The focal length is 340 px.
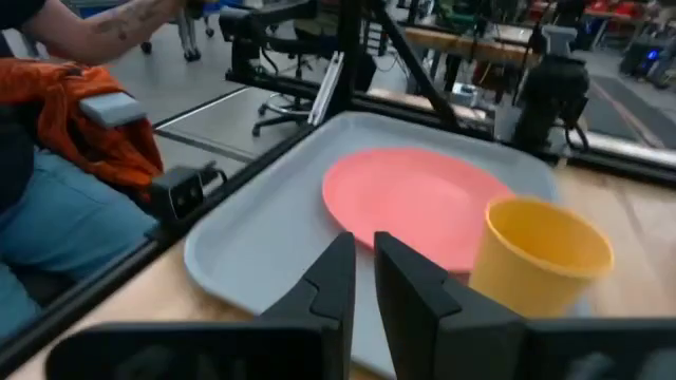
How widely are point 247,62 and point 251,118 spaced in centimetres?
195.1

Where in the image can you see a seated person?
[63, 158]

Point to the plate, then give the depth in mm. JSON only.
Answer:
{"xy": [417, 201], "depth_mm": 436}

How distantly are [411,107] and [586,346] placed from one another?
27.01 inches

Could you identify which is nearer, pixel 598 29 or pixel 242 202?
pixel 242 202

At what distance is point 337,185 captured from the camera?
42.7cm

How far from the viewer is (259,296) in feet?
0.96

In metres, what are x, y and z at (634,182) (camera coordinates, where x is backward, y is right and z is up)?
(-0.550, 0.478, 0.015)

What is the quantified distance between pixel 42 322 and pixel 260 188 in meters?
0.22

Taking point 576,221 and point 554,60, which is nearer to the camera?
point 576,221

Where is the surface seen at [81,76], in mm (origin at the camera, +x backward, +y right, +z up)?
(-587, -443, 198)

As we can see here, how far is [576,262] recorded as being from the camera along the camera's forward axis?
244 millimetres

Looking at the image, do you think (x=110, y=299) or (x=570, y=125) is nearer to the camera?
(x=110, y=299)

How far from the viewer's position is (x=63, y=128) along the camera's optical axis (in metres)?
0.56

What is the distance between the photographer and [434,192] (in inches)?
18.02

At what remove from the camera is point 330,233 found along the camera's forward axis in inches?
14.77

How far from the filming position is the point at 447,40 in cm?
171.7

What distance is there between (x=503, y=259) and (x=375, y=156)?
30.3 cm

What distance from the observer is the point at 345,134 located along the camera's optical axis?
59.3cm
